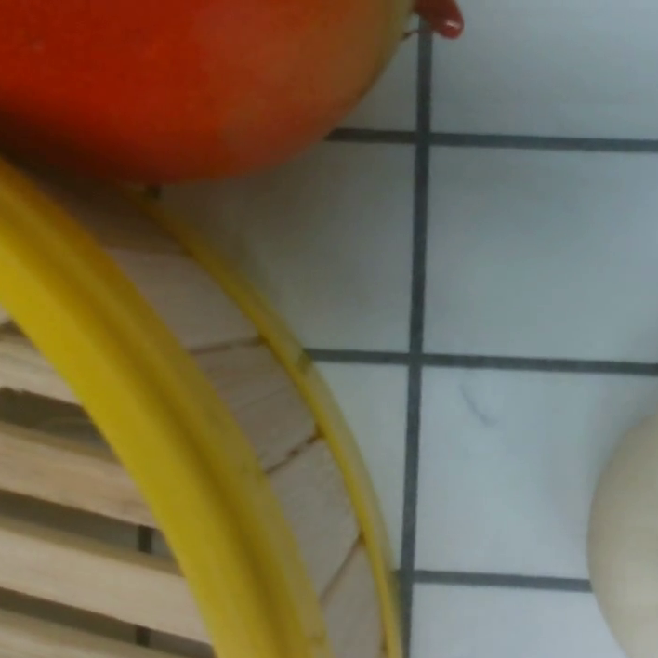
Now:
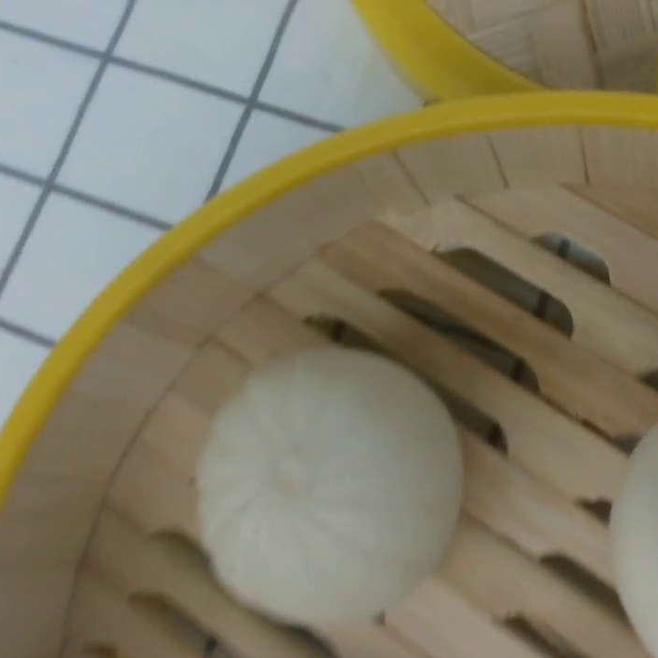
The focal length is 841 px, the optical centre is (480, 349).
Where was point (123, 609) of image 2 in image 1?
out of view
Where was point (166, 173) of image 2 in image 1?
out of view
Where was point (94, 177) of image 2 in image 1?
out of view
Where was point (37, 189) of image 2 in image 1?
out of view
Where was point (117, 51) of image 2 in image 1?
out of view
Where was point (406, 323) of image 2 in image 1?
out of view
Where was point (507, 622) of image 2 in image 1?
out of view
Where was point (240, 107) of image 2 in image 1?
out of view
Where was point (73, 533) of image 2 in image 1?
out of view
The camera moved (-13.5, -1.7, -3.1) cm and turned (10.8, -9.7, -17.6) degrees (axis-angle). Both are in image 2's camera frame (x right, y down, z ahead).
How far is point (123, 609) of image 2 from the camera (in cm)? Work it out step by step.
Same point in image 1: out of view, so can't triangulate
Depth by eye ≈ 19.1 cm
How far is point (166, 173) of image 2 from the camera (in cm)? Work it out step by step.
Same point in image 1: out of view, so can't triangulate
Depth by eye ≈ 24.8 cm
